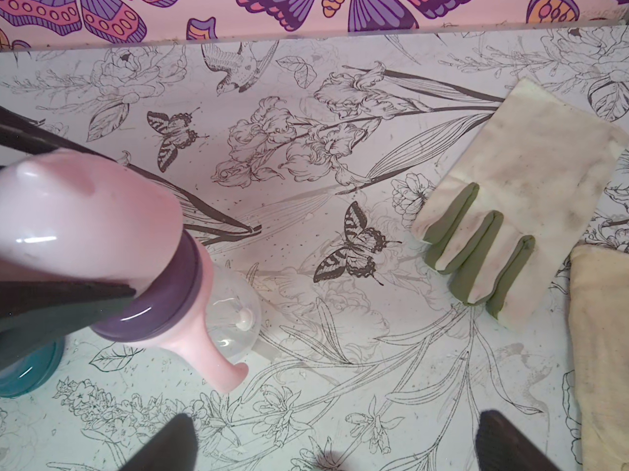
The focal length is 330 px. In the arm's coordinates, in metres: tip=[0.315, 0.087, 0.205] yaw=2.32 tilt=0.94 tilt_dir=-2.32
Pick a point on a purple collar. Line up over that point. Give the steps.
Purple collar: pixel (157, 307)
Where the gripper would land: (358, 427)
Gap right in the image ≈ -0.098 m
Gap up in the image ≈ 0.052 m
Image right, in the arm's axes = (cos(yaw), sin(yaw)) = (cos(2.32), sin(2.32)) = (-0.681, 0.732)
Image up, in the arm's axes = (-sin(yaw), cos(yaw)) = (-0.732, -0.681)
Move = gap right × image right + gap up × image up = -0.098 × (-0.681, 0.732) + 0.052 × (-0.732, -0.681) = (0.029, -0.107) m
New position = tip + move = (0.315, 0.087) + (0.029, -0.107) = (0.344, -0.020) m
Length of the move = √(0.029² + (-0.107)²) = 0.111 m
Already lined up (within 0.02 m)? 0.111 ≥ 0.02, so no
